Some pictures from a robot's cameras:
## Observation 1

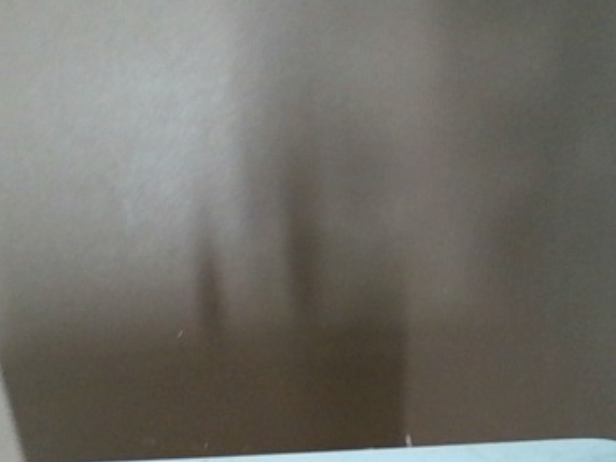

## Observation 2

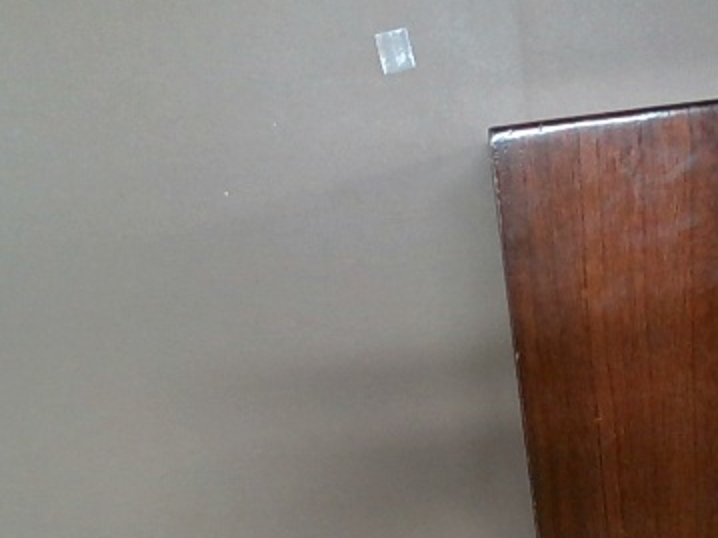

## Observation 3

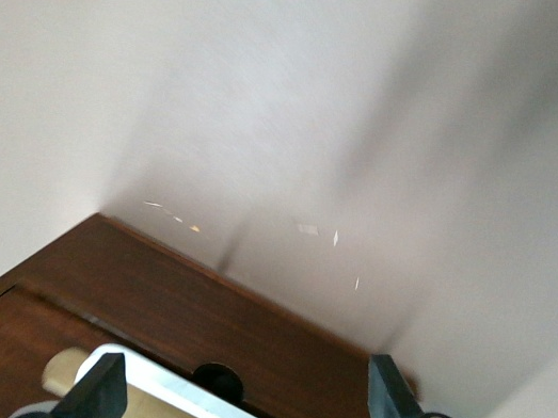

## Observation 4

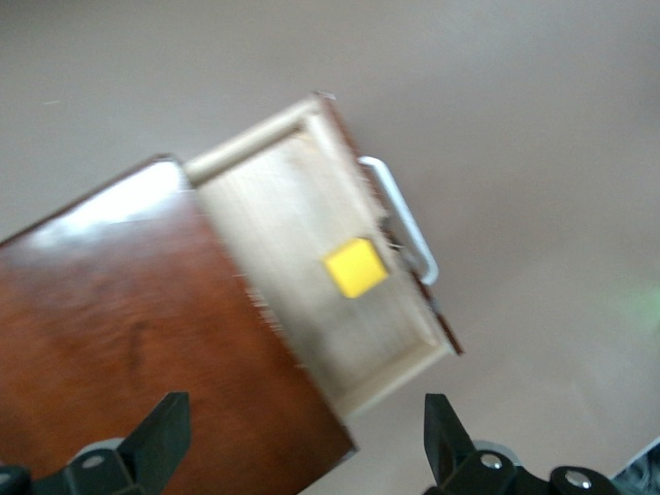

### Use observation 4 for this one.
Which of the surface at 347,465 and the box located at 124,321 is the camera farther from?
The surface at 347,465

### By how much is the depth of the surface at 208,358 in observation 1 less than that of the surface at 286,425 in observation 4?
9.1 cm

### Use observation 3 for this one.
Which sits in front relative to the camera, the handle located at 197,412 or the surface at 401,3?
The handle located at 197,412

